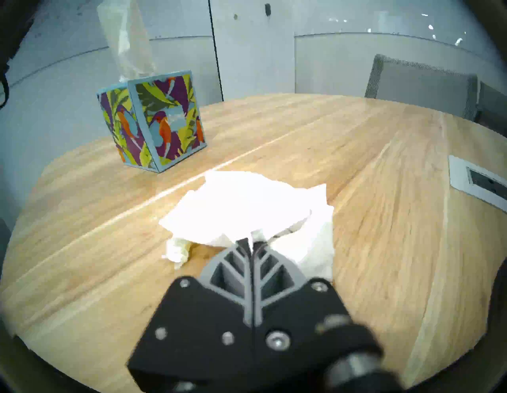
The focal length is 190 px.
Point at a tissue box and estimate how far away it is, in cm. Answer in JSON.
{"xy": [152, 116], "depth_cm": 24.7}
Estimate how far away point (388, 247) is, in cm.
13.8
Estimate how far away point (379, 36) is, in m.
1.681
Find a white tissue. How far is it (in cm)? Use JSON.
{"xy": [238, 205], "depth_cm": 14.6}
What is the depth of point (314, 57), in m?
2.337
